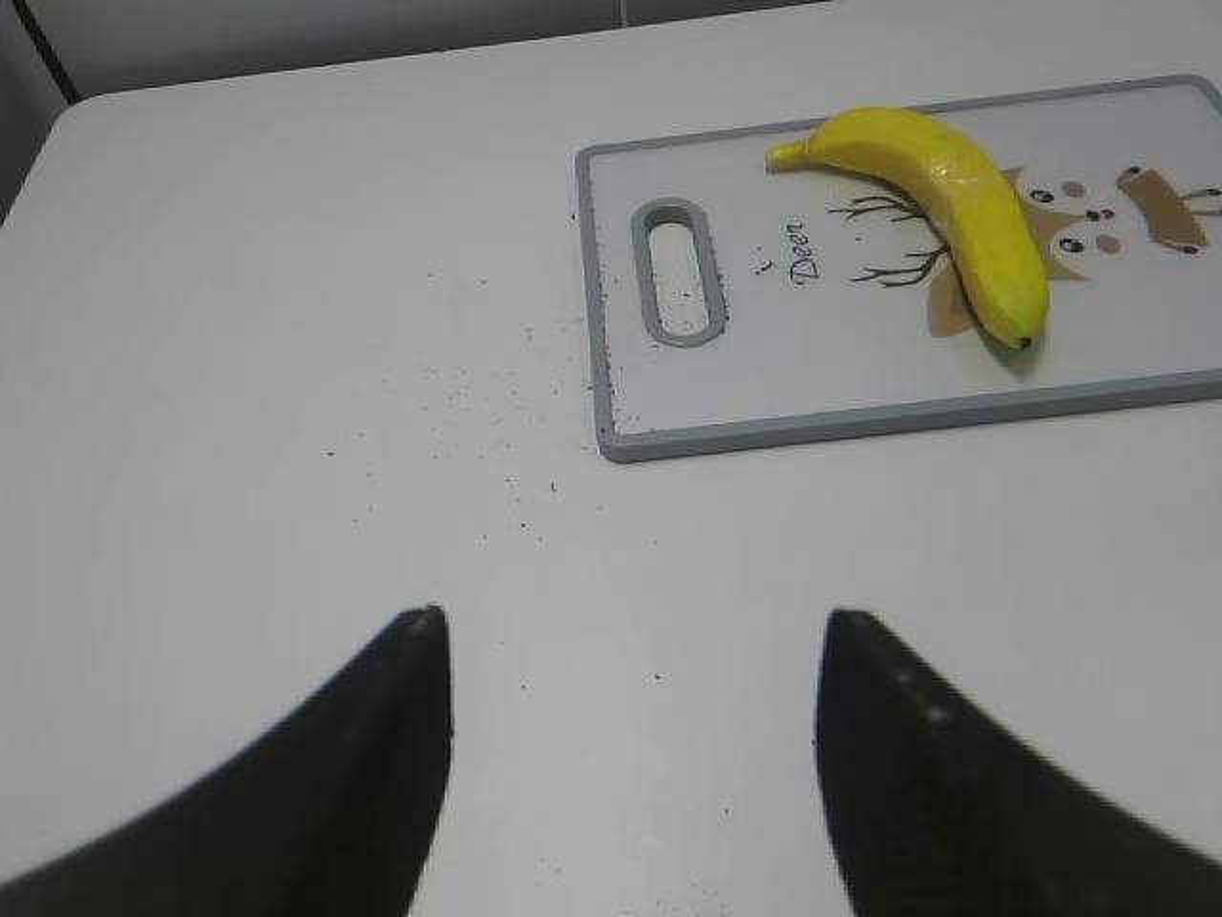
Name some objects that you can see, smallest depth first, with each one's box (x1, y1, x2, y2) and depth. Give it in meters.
yellow banana: [768, 109, 1050, 350], 0.445 m
gray cutting board: [577, 76, 1222, 460], 0.469 m

